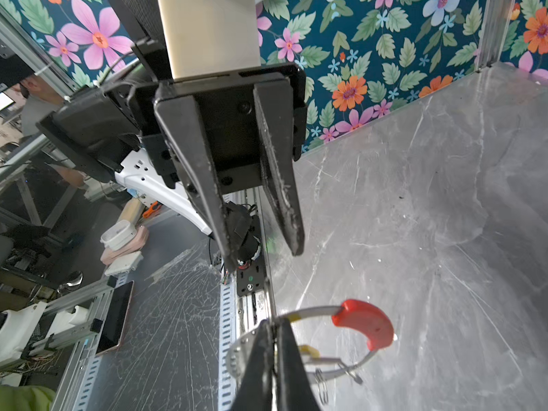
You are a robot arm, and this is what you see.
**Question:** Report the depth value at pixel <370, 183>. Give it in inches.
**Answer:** 21.7 inches

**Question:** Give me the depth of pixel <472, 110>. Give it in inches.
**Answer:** 21.7 inches

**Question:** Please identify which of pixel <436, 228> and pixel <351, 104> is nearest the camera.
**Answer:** pixel <436, 228>

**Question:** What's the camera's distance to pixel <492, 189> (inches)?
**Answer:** 16.9 inches

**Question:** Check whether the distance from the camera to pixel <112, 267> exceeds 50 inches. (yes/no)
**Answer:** no

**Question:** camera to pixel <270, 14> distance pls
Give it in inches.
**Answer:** 20.6 inches

